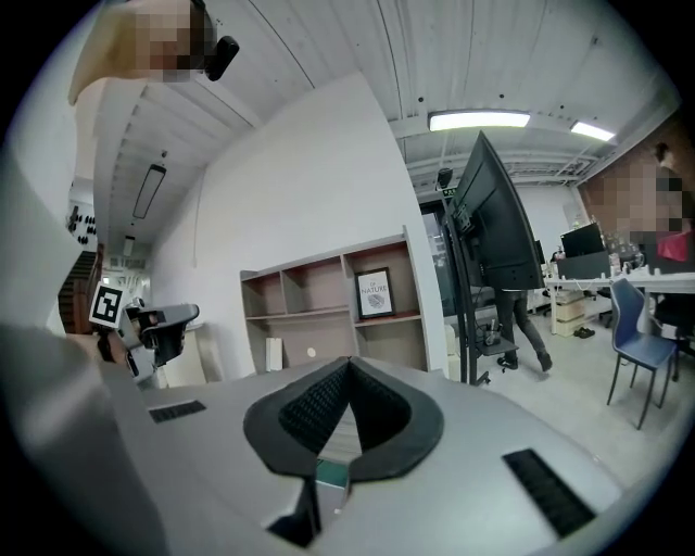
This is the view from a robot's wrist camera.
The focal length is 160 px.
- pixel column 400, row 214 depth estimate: 70 centimeters
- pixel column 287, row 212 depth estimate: 89 centimeters
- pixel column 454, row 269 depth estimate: 111 centimeters
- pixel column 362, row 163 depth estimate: 76 centimeters
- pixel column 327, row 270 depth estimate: 80 centimeters
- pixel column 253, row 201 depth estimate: 101 centimeters
